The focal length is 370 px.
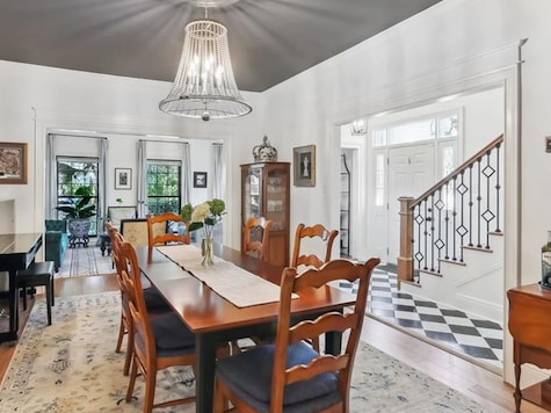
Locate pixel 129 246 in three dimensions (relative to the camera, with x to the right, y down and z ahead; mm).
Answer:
(-699, 189, 1699)

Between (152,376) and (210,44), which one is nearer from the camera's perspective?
(152,376)

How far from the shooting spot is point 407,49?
3232 millimetres

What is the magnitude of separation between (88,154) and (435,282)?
25.2ft

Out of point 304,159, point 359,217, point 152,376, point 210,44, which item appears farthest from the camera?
point 359,217

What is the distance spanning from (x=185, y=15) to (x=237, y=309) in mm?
2448

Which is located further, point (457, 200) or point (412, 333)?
point (457, 200)

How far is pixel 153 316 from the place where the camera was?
2312 mm

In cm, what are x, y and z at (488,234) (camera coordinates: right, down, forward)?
(224, 29, 414)

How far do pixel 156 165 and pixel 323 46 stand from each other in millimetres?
6553

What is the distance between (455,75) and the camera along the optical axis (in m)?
2.85

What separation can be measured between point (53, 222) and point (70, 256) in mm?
766

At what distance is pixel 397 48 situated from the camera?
10.9 ft

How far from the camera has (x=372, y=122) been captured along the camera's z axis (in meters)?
6.65

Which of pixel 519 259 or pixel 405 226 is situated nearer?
pixel 519 259

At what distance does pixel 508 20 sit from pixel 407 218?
9.44 ft

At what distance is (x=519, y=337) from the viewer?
2.14 m

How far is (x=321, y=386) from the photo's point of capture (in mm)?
1612

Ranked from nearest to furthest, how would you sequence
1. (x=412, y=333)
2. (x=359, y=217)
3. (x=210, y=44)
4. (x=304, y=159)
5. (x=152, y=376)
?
1. (x=152, y=376)
2. (x=210, y=44)
3. (x=412, y=333)
4. (x=304, y=159)
5. (x=359, y=217)

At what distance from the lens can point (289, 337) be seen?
1.40 meters

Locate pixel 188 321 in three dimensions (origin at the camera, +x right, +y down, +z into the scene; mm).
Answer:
(-365, 477, 1516)

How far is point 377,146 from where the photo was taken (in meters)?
6.68

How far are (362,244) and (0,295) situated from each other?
219 inches
